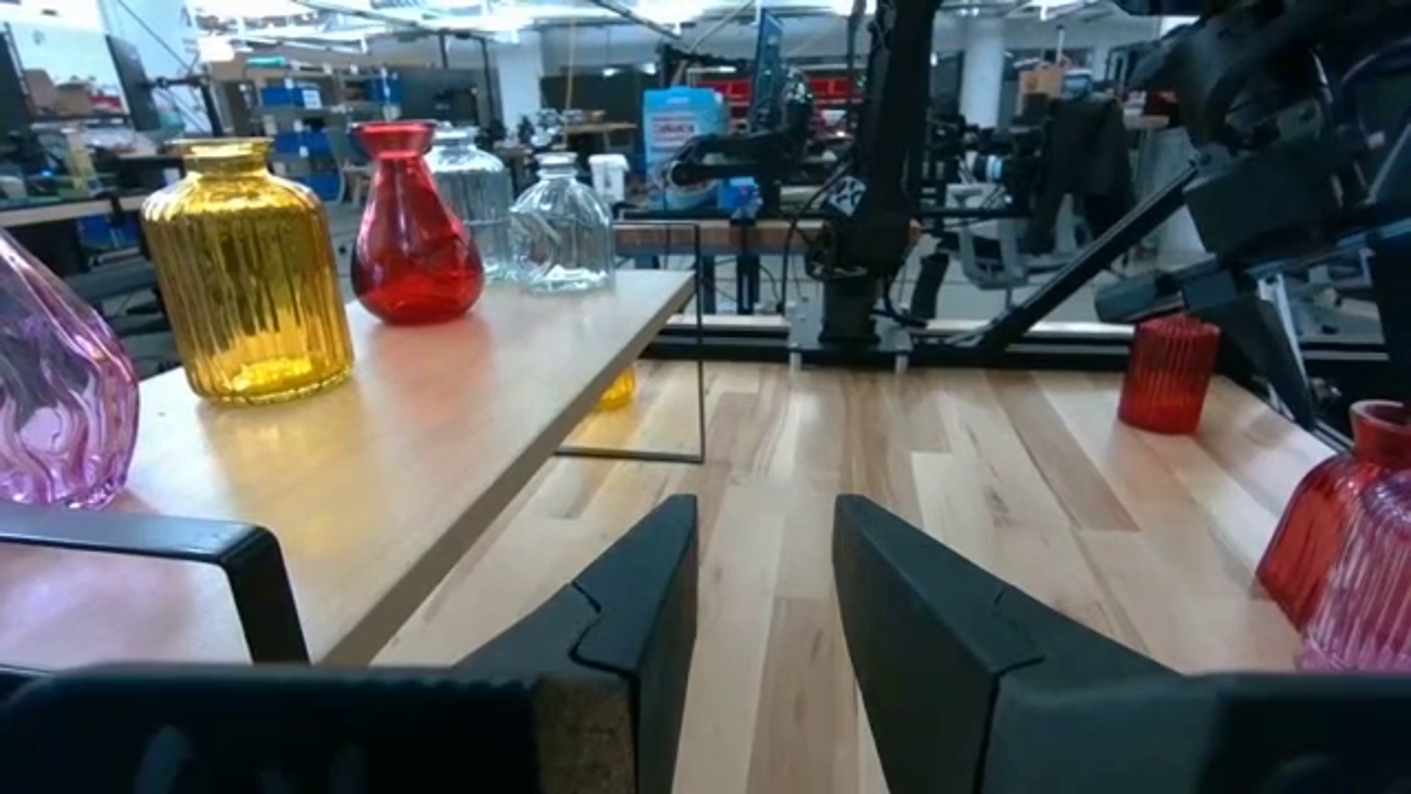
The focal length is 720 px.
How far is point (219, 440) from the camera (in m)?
0.244
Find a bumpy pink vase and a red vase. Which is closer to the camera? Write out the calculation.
Bumpy pink vase: pixel (67, 367), depth ≈ 18.6 cm
Red vase: pixel (419, 274), depth ≈ 36.7 cm
Depths: 18.6 < 36.7
Closer: bumpy pink vase
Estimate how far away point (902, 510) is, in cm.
47.2
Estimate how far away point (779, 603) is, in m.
0.385
